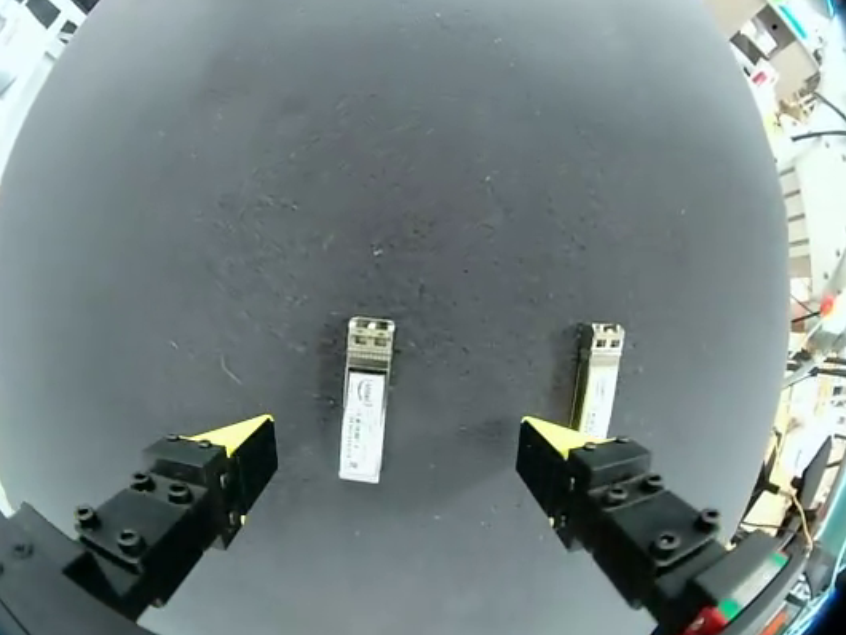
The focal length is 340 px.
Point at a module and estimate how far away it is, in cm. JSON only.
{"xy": [366, 420], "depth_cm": 10.1}
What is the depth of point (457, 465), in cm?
10.4
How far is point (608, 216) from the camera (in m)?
0.109
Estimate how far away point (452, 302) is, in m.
0.109
